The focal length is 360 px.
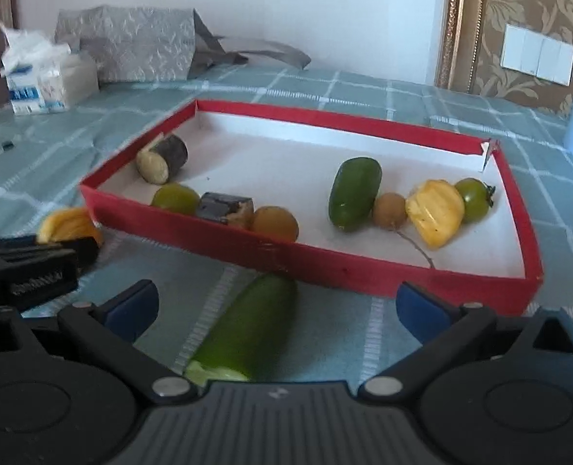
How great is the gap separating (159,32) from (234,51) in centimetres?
16.7

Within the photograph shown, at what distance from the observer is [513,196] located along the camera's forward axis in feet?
0.794

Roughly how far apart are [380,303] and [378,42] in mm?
671

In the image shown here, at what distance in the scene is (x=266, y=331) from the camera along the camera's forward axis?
0.163 meters

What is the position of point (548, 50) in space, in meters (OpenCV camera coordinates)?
(0.532, -0.345, 0.512)

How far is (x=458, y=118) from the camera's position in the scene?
0.446m

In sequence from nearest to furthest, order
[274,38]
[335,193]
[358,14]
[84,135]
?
1. [335,193]
2. [84,135]
3. [358,14]
4. [274,38]

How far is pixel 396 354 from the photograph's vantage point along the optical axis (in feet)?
0.587

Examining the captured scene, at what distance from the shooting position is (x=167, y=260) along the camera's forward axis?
0.226 m

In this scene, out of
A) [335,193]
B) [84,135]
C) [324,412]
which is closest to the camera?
[324,412]

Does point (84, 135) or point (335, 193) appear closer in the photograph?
point (335, 193)

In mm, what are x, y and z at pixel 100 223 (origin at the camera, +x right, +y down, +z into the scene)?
(-141, -5, 248)

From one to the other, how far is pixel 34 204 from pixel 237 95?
0.309m

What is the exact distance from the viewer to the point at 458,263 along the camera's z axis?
0.227 metres

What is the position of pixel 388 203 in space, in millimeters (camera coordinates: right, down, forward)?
(71, -20, 245)

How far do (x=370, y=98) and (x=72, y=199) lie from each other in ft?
1.357

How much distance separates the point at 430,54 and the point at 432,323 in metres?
0.735

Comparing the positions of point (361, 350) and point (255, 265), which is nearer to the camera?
point (361, 350)

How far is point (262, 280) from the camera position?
18.9 centimetres

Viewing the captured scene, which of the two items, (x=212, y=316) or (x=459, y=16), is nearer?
(x=212, y=316)

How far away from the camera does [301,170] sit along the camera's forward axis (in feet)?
1.028

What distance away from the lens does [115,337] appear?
73mm

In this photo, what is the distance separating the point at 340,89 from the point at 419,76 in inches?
12.59
